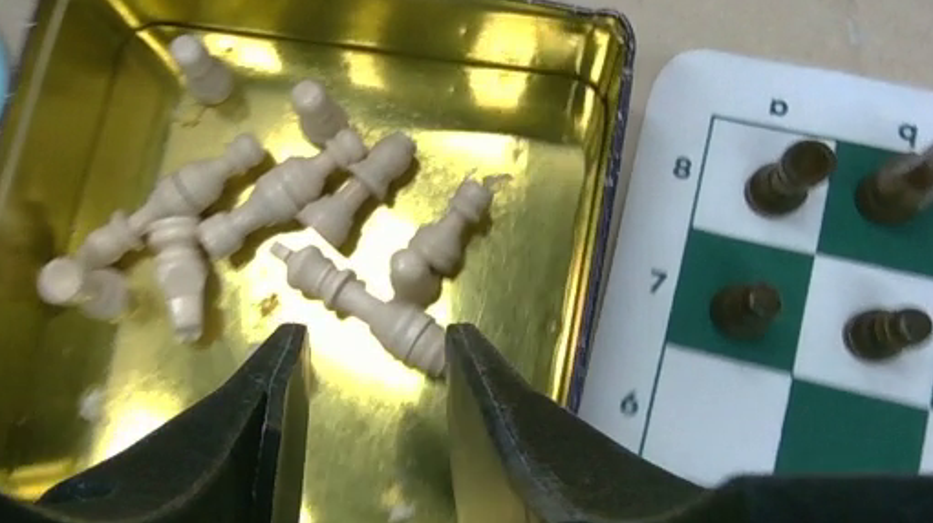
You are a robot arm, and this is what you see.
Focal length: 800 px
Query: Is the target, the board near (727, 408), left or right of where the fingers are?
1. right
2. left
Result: 1
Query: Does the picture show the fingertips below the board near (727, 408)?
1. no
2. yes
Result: 1
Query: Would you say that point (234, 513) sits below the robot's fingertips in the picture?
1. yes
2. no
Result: 1
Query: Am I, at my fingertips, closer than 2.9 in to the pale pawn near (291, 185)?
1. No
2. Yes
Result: 1
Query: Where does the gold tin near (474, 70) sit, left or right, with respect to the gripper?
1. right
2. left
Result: 1
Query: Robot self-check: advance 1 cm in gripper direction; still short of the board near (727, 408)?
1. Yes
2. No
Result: 1
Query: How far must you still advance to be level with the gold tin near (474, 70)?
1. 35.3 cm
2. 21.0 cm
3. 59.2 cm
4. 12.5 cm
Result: 4
